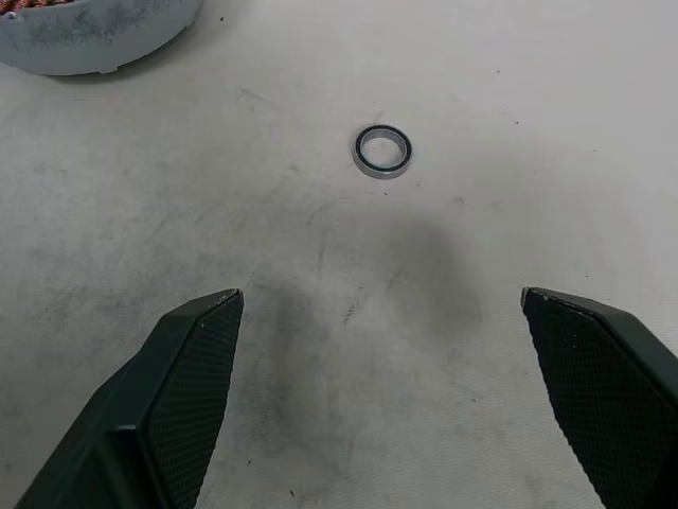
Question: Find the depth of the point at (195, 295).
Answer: 12.4 centimeters

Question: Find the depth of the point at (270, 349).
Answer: 12.1 centimeters

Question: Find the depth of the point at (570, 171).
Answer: 15.2 centimeters

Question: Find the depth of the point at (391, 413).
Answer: 11.7 centimeters

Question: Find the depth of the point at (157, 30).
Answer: 14.1 centimeters

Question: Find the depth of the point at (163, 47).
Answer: 15.8 centimeters

